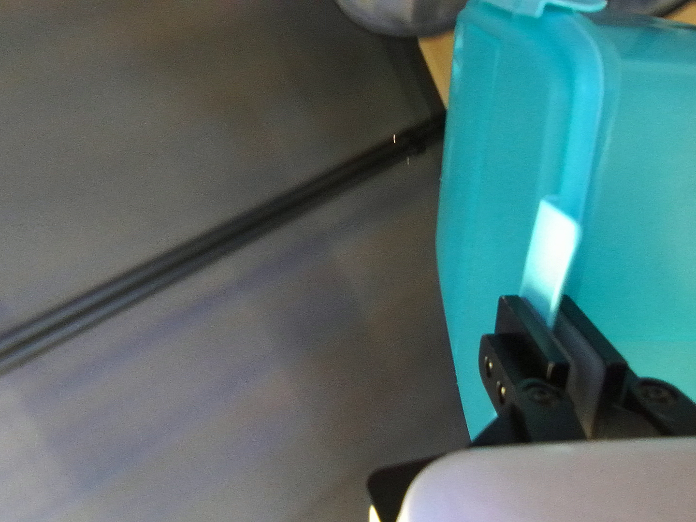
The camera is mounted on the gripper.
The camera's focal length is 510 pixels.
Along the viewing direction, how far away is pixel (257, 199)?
0.749 m
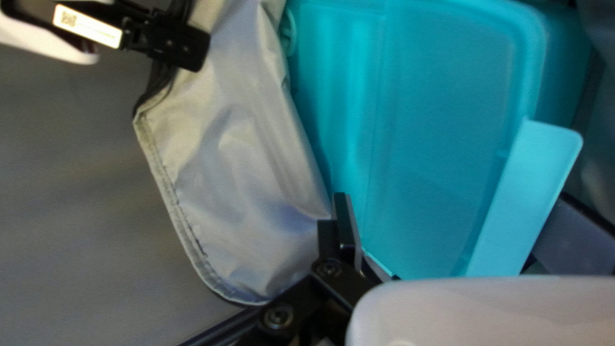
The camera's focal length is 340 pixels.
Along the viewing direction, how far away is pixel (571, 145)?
0.120 m
